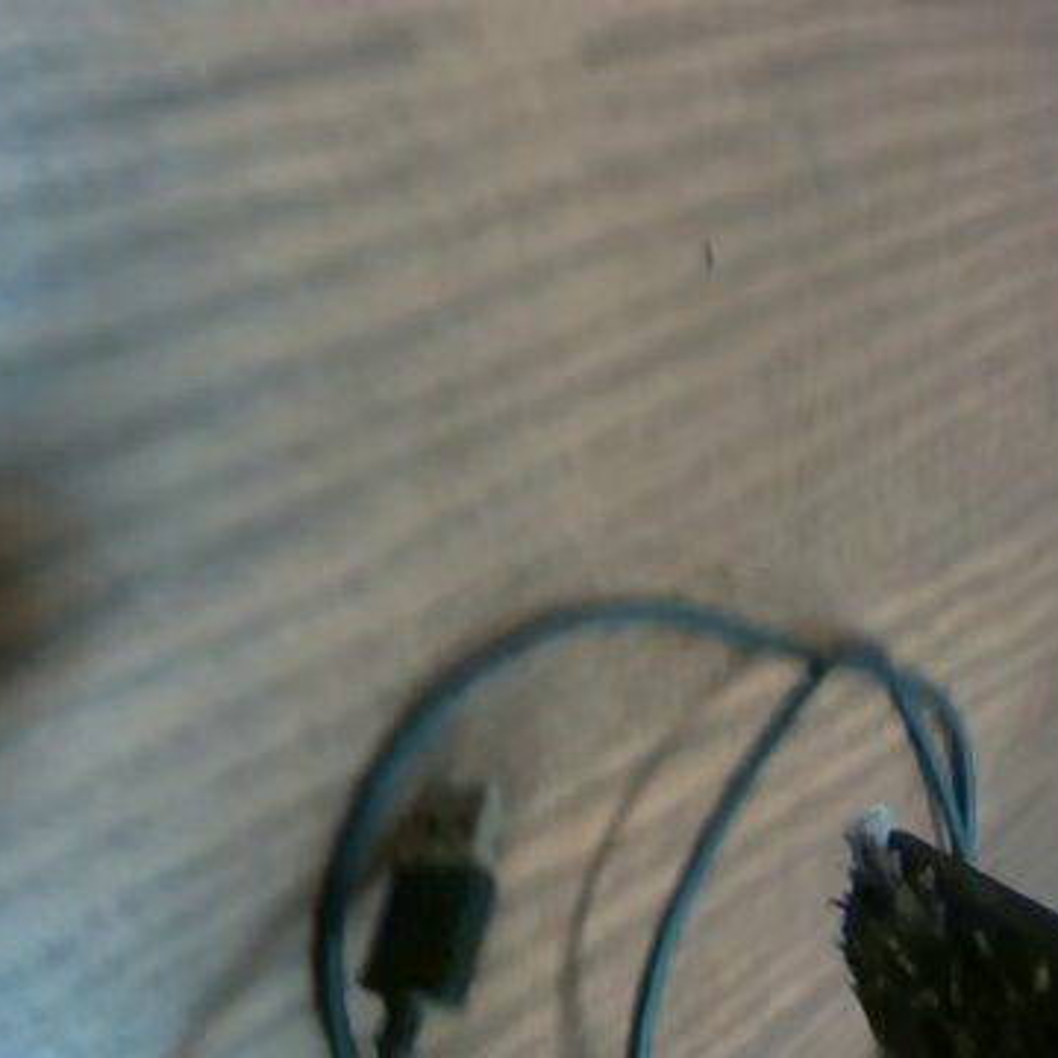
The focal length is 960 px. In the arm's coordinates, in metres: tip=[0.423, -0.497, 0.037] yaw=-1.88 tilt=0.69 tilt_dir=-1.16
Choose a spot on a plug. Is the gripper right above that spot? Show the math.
Plug: pixel (439, 889)
Spot straight below the gripper: (237, 775)
Gap right in the image ~ 0.024 m
Gap up in the image ~ -0.015 m
Image right, in the arm's axes = (cos(yaw), sin(yaw)) = (cos(-1.88), sin(-1.88)) = (-0.304, -0.953)
Image up, in the arm's axes = (-sin(yaw), cos(yaw)) = (0.953, -0.304)
Move = gap right * image right + gap up * image up = 0.024 * (-0.304, -0.953) + (-0.015) * (0.953, -0.304) = (-0.022, -0.018) m
New position = tip + move = (0.423, -0.497) + (-0.022, -0.018) = (0.401, -0.515) m
Distance to move = sqrt((-0.022)**2 + (-0.018)**2) = 0.028 m
Lined up (within 0.02 m)? 0.028 >= 0.02, so no
